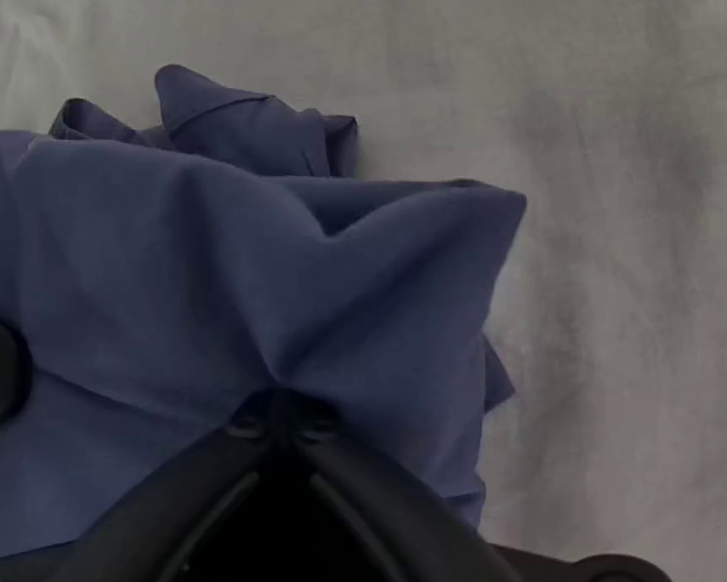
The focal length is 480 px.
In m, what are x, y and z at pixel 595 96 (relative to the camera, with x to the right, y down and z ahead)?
(0.061, -0.046, 0.108)

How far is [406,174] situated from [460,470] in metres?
0.074

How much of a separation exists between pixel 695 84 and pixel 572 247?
55 mm

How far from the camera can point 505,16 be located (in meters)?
0.119

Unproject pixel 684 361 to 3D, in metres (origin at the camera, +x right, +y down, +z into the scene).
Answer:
(0.072, 0.019, 0.095)

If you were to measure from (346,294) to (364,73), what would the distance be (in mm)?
74

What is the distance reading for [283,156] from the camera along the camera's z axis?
0.125m

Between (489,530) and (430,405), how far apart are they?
37mm

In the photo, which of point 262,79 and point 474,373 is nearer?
point 474,373

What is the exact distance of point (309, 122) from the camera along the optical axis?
4.89 inches

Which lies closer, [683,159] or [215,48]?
[683,159]

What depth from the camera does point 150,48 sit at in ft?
0.559

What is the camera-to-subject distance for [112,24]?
185mm

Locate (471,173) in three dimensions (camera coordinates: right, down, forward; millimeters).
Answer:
(28, -29, 118)

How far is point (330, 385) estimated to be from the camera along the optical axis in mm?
99

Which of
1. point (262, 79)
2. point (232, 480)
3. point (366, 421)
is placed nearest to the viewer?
point (232, 480)

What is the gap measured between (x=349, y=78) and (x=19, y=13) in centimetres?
27.8

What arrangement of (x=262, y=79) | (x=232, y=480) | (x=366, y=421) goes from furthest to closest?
(x=262, y=79)
(x=366, y=421)
(x=232, y=480)

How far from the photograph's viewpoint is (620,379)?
9.9cm

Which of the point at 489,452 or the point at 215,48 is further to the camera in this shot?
the point at 215,48

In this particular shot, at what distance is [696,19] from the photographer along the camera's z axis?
9.9 cm

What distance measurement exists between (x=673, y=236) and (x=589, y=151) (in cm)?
2.9

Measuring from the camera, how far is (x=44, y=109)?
0.192 meters
